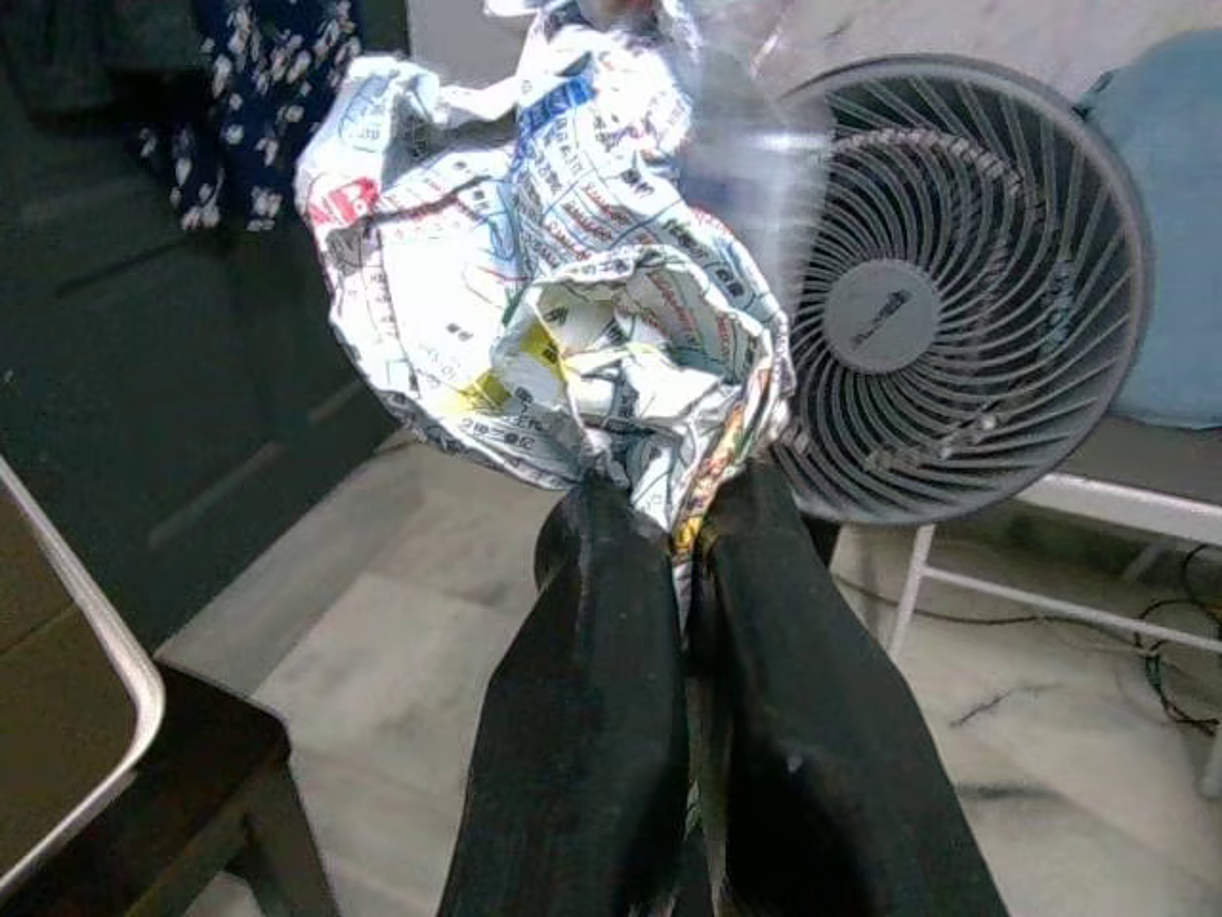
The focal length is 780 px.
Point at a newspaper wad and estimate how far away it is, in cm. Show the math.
Position in the image: (562, 323)
Endpoints: (376, 393), (733, 236)
Apparent span = sqrt((733 - 376)**2 + (393 - 236)**2) = 390 px
True span ~ 4.9 cm
Depth = focal length * true span / apparent span = 780 * 4.9 / 390 = 9.8 cm
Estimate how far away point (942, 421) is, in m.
0.434
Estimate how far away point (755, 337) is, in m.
0.086
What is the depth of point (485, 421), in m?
0.096
